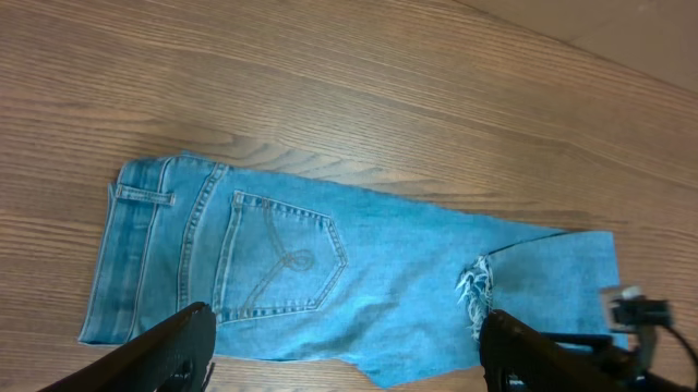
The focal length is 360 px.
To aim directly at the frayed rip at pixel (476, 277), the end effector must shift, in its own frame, down.
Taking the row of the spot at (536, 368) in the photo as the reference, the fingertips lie above it.
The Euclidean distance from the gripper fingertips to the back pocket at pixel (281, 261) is 13 in.
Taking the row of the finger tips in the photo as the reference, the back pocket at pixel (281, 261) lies above it.
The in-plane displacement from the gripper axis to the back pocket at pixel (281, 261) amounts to 3 in to the left and 7 in down.
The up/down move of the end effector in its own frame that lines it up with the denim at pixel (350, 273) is 8 in down.
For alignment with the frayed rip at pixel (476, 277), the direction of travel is right.
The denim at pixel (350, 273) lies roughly 14 in from the fingertips.
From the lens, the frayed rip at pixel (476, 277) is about 20 in away.
